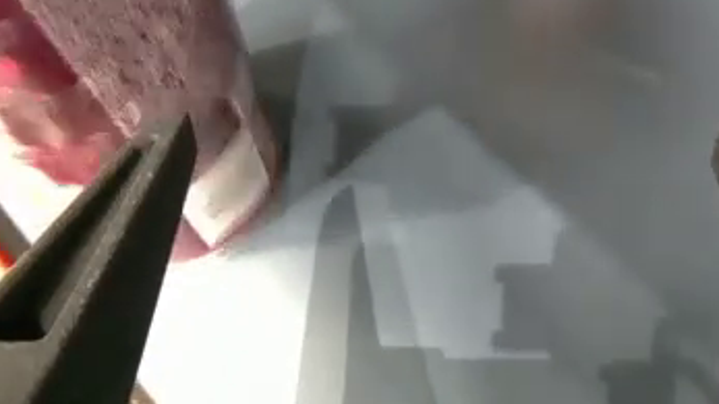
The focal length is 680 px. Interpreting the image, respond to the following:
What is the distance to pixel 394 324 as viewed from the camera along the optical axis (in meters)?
0.194

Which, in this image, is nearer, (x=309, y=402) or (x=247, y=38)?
(x=309, y=402)

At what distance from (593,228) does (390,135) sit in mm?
70

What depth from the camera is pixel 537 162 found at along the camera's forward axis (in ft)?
0.696

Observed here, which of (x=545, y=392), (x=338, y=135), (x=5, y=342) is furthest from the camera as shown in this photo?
(x=338, y=135)

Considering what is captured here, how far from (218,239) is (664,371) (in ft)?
0.432

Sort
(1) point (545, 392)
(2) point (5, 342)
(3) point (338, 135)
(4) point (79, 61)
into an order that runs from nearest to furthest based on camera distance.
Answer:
(2) point (5, 342) → (4) point (79, 61) → (1) point (545, 392) → (3) point (338, 135)

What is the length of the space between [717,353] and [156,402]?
156mm

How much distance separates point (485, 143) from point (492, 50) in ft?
0.119

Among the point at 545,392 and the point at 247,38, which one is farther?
the point at 247,38

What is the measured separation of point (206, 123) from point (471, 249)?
0.291 feet

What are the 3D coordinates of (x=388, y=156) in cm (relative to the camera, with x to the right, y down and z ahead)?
(0.9, -1.4, 21.5)

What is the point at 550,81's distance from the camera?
0.730 ft

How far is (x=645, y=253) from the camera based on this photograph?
0.199 meters

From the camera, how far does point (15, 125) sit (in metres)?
0.124

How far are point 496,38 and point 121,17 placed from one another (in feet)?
0.480

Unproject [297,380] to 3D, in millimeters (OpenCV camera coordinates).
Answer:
(-17, 48, 190)

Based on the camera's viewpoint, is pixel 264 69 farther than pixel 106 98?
Yes

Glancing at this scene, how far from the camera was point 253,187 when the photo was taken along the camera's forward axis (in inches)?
7.73

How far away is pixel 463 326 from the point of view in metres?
0.193

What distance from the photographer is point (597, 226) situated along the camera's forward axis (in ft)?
0.666

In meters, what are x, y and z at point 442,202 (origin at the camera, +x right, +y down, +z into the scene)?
(0.026, 0.000, 0.208)

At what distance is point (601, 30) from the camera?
229mm
